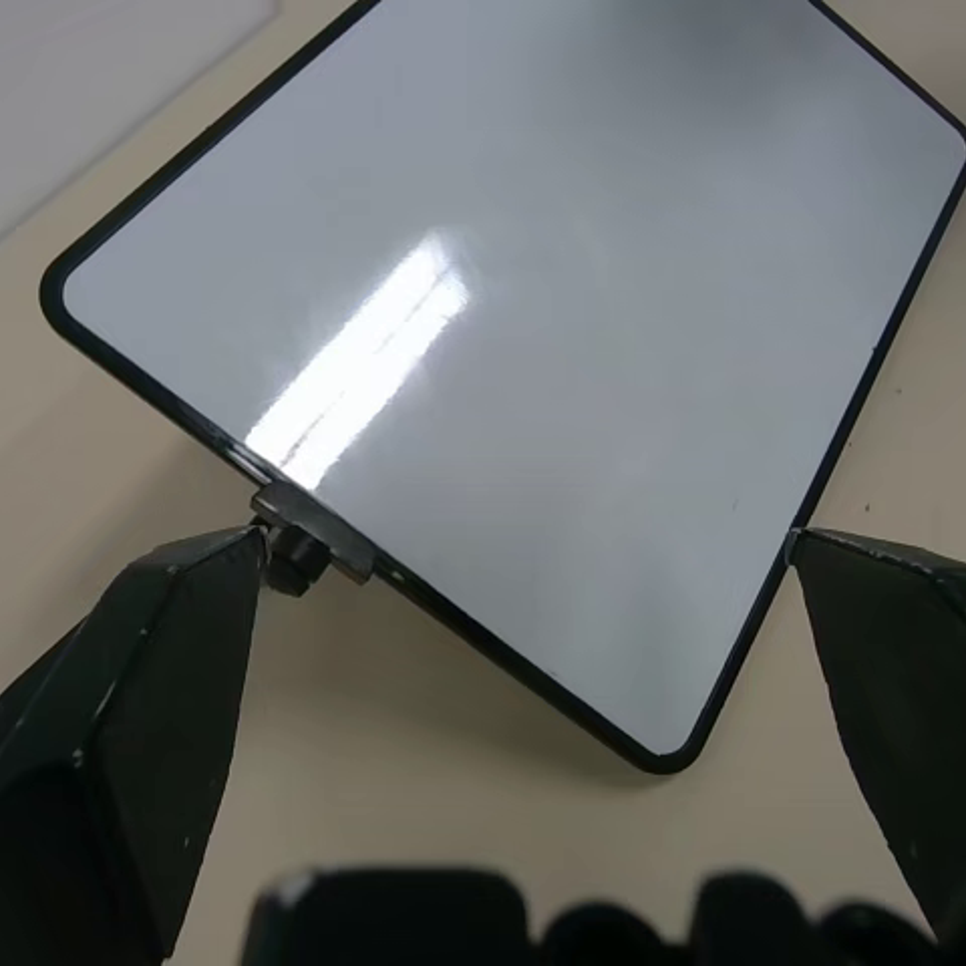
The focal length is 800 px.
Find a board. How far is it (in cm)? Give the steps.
Location: (548, 320)
Edges: (294, 59), (834, 464)
Size in pixels = √((834 − 294)² + (464 − 59)²) = 675 px
Real size ≈ 18.9 cm
Depth = focal length × real size / size in pixels = 800 × 18.9 / 675 = 22.4 cm
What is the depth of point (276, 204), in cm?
19.5
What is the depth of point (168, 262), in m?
0.182
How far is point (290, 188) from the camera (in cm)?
19.7
